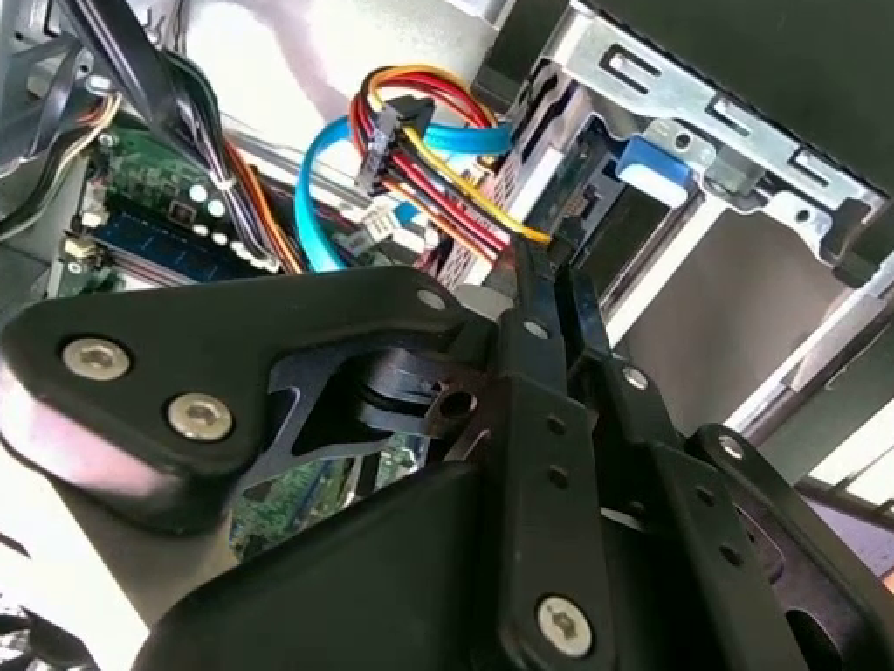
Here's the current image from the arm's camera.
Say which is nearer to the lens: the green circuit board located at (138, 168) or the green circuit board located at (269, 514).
The green circuit board located at (138, 168).

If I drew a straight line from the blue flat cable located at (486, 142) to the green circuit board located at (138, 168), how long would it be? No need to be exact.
19cm.

